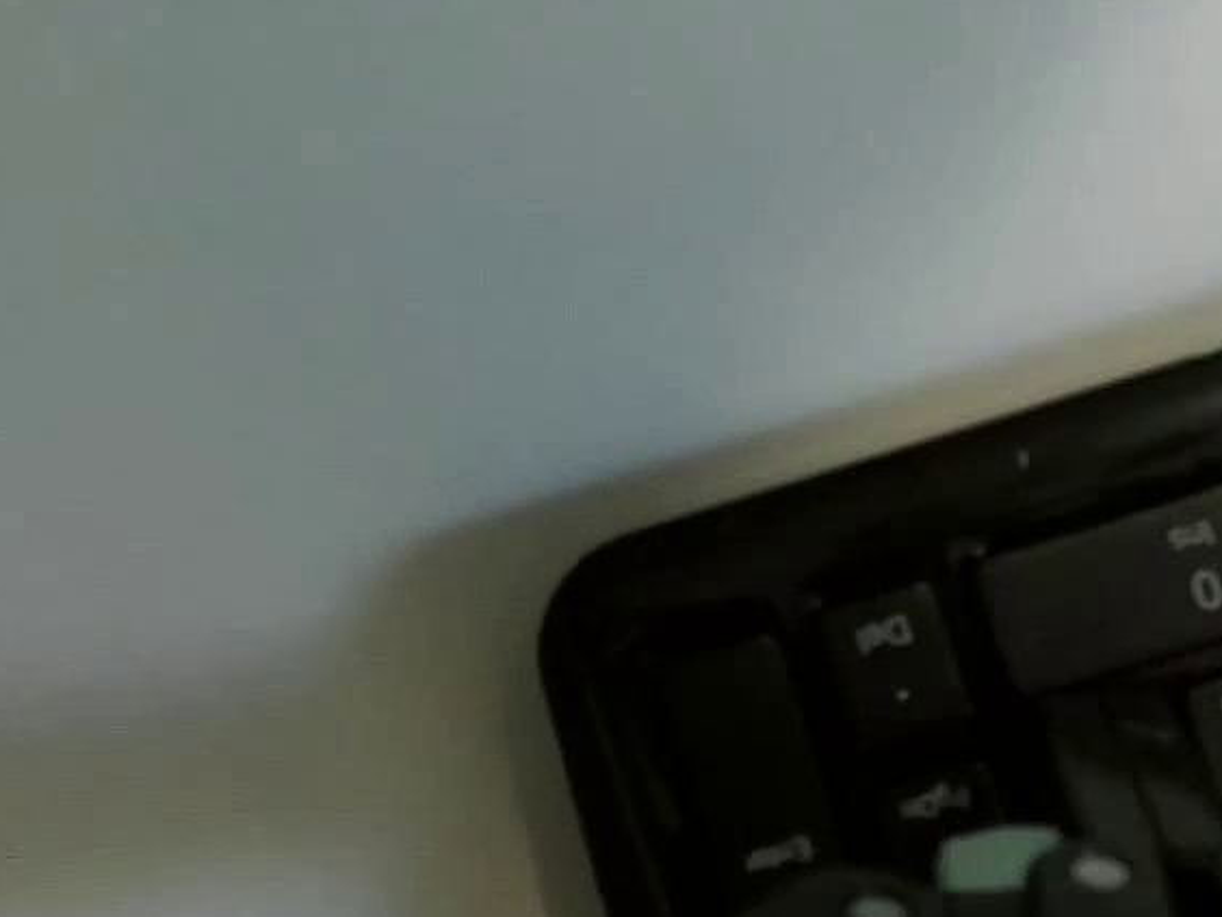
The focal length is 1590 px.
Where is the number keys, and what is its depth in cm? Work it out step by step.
Location: (1125, 592)
Endpoints: (1104, 525), (1147, 661)
Span in pixels = √((1147 − 1104)² + (661 − 525)²) = 143 px
Real span ≈ 1.7 cm
Depth = focal length × real span ÷ span in pixels = 1590 × 1.7 ÷ 143 = 18.9 cm
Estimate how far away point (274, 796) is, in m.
0.19
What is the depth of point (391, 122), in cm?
19.1
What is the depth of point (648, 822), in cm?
18.1
